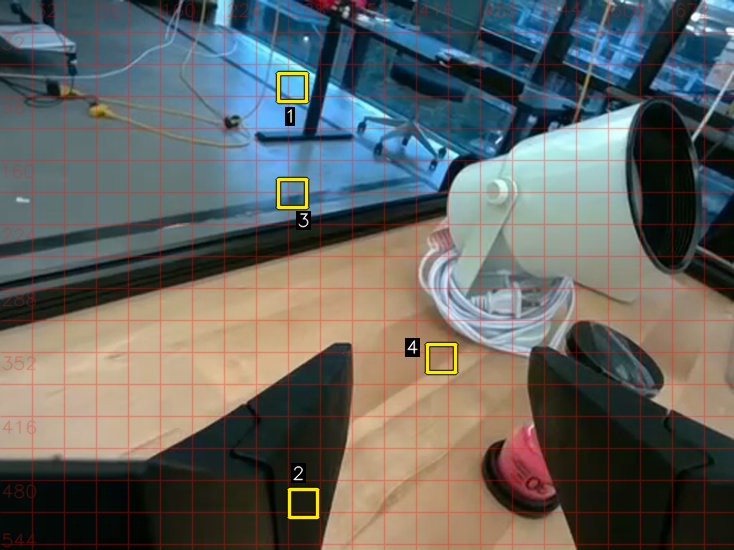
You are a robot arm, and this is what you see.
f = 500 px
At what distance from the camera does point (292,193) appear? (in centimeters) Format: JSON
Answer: {"value_cm": 249.5}
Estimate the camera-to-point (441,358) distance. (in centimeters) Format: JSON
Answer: {"value_cm": 34.7}
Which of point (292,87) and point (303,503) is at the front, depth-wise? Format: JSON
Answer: {"value": "point (303,503)"}
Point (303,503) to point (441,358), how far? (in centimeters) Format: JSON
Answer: {"value_cm": 28.4}
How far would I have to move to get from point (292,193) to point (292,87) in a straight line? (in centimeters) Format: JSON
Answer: {"value_cm": 171.5}
